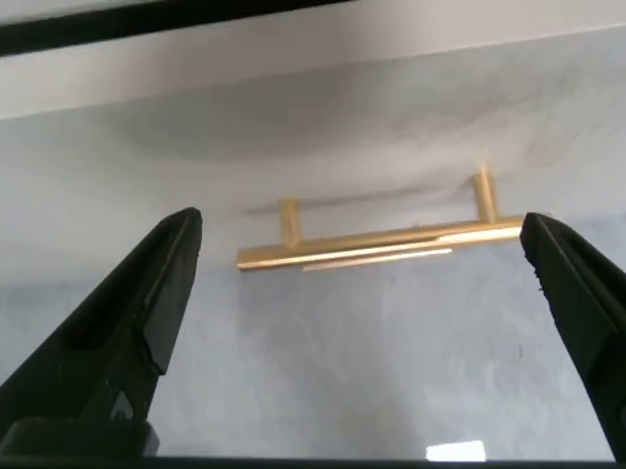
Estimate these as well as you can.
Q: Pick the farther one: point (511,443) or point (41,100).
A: point (511,443)
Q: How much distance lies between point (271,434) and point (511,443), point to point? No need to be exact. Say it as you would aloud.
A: thirty-six centimetres
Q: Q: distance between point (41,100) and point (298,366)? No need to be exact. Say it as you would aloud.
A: sixty centimetres
